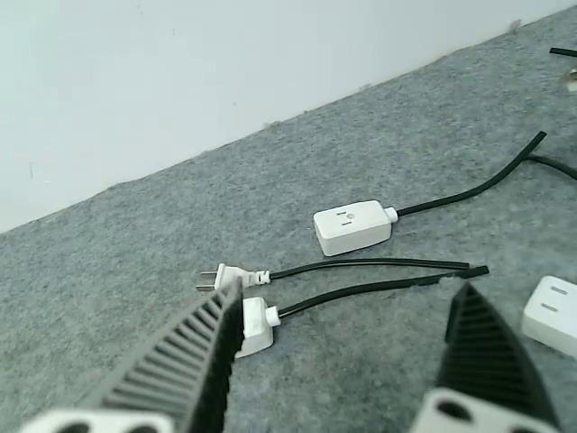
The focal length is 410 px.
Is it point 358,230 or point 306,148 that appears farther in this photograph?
point 306,148

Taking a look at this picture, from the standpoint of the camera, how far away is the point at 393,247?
280 millimetres

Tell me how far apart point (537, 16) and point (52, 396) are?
594 millimetres

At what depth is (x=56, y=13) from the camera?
1.196ft

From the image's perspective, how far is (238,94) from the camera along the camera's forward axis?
0.441 metres

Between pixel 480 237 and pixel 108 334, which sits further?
pixel 108 334

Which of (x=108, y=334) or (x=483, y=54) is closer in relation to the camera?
(x=108, y=334)

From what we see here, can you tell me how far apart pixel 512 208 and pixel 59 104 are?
412mm

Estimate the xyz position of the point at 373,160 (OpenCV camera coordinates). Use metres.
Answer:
(0.077, -0.051, 0.362)

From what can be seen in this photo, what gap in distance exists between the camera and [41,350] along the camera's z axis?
0.975 ft

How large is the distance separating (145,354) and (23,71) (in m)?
0.398

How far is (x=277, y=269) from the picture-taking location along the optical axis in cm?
29.4

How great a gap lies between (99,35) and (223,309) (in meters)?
0.371

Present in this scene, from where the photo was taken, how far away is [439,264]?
25.5 centimetres

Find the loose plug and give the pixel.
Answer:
(233, 276)

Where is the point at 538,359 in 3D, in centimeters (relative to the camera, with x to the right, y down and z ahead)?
(12.4, 7.0, 20.0)

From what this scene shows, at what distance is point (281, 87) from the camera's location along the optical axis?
0.447 metres

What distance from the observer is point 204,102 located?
43.7 cm
